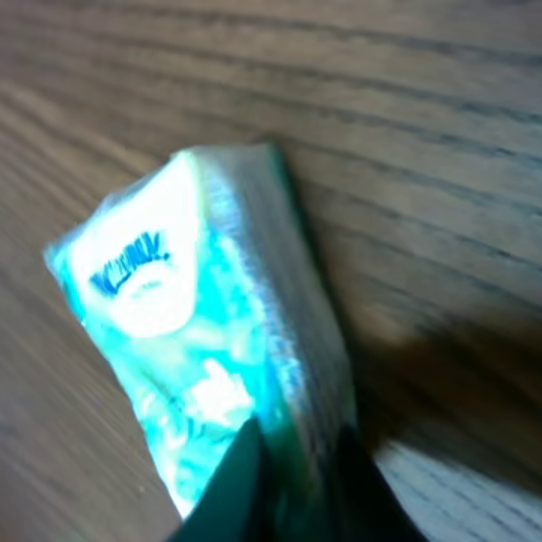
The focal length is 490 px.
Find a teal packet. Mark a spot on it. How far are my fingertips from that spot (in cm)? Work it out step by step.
Where the fingertips would meet: at (312, 448), depth ≈ 9.5 cm
Teal packet: at (185, 271), depth ≈ 8.3 cm
Forward = object depth - fingertip depth = 8.3 - 9.5 = -1.2 cm
Right of the fingertips ≈ -2.1 cm
Down from the fingertips ≈ -3.4 cm
Total distance = √(forward² + right² + down²) = √((-1.2)² + (-2.1)² + (-3.4)²) = 4.2 cm
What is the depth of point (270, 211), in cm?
8.8
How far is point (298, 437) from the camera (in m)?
0.08
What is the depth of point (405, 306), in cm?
8.9
